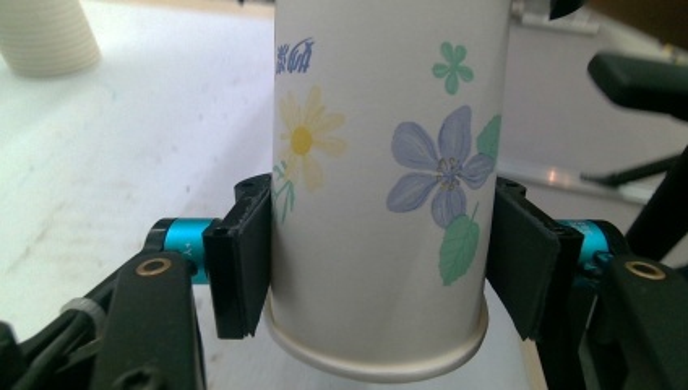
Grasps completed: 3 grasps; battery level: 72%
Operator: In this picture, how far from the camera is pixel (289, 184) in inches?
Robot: 3.2
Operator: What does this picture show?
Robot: A gripper with two black jaws holds a white paper cup printed with flowers above a pale surface, with another cup in the background.
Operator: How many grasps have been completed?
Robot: 3 grasps
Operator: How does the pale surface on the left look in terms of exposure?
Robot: Very bright, nearly washed out
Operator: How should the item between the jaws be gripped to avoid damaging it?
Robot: Grip it gently, since squeezing too hard could crush its thin sides.
